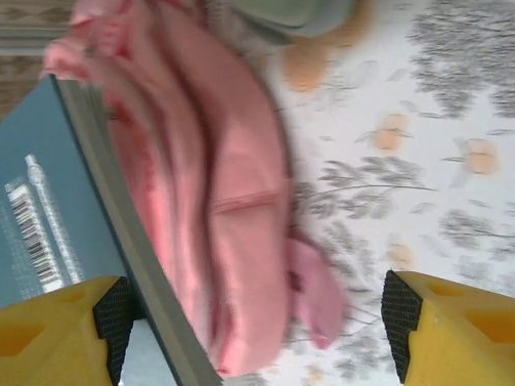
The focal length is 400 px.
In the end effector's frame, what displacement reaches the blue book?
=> 6.0 centimeters left, then 0.7 centimeters up, then 2.0 centimeters forward
